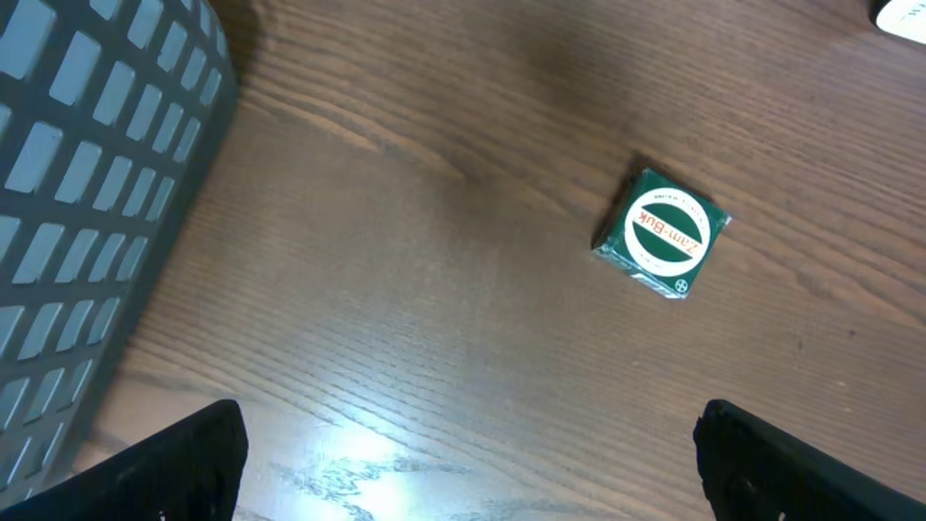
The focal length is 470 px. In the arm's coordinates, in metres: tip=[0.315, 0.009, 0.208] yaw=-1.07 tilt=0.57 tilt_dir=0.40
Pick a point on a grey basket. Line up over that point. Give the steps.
Grey basket: at (120, 91)
Spot straight below the gripper: (444, 347)
Offset right in the image ≈ -0.141 m
Offset up in the image ≈ 0.115 m
Image right, in the arm's axes = (cos(yaw), sin(yaw)) = (cos(-1.07), sin(-1.07)) = (0.480, -0.877)
Image up, in the arm's axes = (-sin(yaw), cos(yaw)) = (0.877, 0.480)
Move = offset right × image right + offset up × image up = -0.141 × (0.480, -0.877) + 0.115 × (0.877, 0.480) = (0.033, 0.179) m
Goal = tip + move = (0.315, 0.009) + (0.033, 0.179) = (0.348, 0.188) m
Distance to move = √(0.033² + 0.179²) = 0.182 m
Already lined up (within 0.02 m)? 0.182 ≥ 0.02, so no
